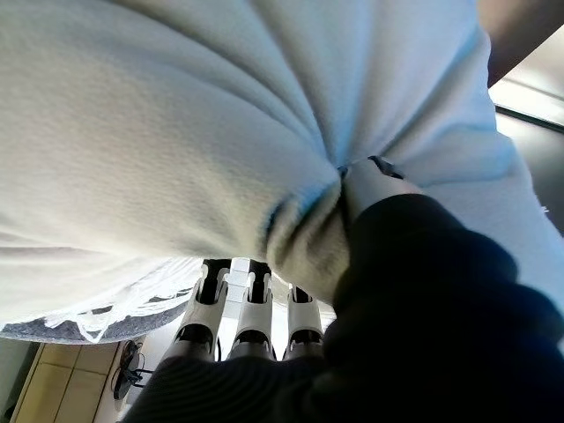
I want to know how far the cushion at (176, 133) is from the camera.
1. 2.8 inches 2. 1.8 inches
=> 1.
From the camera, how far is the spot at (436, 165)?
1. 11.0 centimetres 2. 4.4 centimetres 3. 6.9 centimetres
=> 1.
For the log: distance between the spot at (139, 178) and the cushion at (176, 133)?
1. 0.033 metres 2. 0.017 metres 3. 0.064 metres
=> 2.
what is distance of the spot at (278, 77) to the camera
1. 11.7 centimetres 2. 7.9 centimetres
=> 2.
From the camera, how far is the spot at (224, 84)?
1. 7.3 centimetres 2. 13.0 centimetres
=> 1.
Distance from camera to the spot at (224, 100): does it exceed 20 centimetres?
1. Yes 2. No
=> 2.
